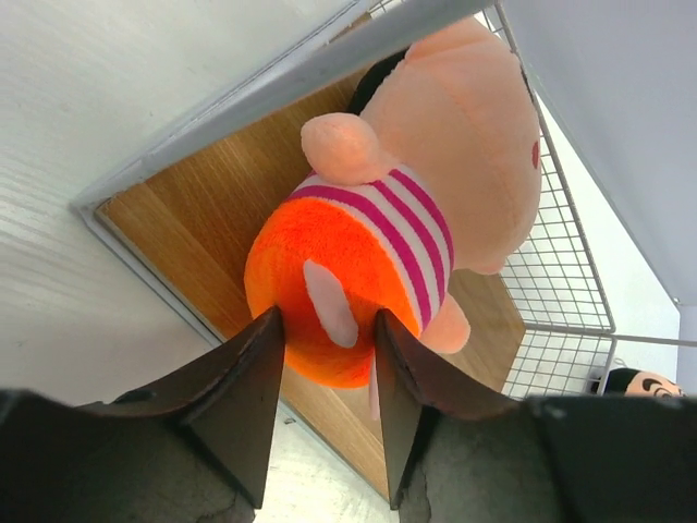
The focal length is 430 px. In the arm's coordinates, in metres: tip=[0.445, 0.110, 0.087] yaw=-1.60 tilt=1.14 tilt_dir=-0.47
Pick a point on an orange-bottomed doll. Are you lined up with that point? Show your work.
Orange-bottomed doll: at (376, 256)
Going straight down, the gripper lands at: (331, 315)
Offset right in the picture ≈ 0.003 m
Offset up in the picture ≈ 0.019 m
Picture right, in the arm's axes = (cos(yaw), sin(yaw)) = (cos(-1.60), sin(-1.60)) = (-0.029, -1.000)
Picture up, in the arm's axes = (-sin(yaw), cos(yaw)) = (1.000, -0.029)
Move = offset right · picture right + offset up · picture up = 0.003 · (-0.029, -1.000) + 0.019 · (1.000, -0.029) = (0.019, -0.004) m
Target = tip + move = (0.445, 0.110) + (0.019, -0.004) = (0.464, 0.106) m
Distance to move = √(0.019² + (-0.004)²) = 0.019 m
Lined up (within 0.02 m)? 0.019 < 0.02, so yes
